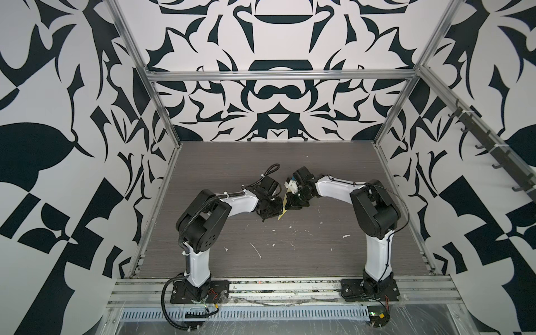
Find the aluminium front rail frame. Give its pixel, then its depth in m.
(126, 292), 0.767 m
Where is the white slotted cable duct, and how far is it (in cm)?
(153, 313), 71.6 cm
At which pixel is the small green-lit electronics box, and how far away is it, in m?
(378, 314), 0.724 m
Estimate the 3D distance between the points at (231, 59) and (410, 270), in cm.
112.1
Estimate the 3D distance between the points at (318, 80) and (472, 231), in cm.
82.4
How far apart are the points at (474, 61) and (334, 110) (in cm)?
55.1
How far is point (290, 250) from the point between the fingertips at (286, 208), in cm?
18.6
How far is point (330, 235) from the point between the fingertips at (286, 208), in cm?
21.7
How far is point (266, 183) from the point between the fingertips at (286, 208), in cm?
24.0
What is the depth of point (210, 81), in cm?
100.3
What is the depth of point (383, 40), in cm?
86.6
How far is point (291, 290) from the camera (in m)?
0.77
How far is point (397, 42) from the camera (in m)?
0.87
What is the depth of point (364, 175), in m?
1.13
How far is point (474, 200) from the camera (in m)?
0.69
